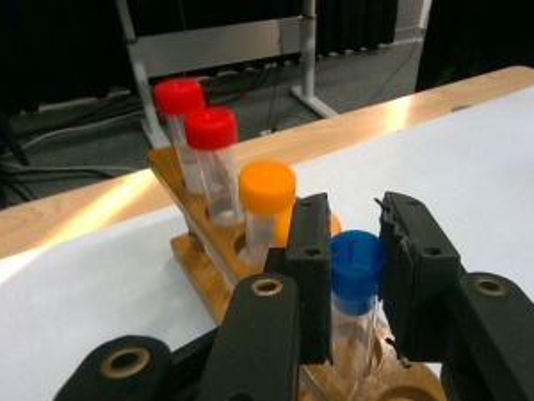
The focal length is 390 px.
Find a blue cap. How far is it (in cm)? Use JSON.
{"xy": [358, 257], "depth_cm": 9.4}
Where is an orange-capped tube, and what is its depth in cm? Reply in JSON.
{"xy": [267, 175], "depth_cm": 14.0}
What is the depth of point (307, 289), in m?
0.08
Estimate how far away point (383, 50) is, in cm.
261.0
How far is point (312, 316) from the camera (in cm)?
7.8
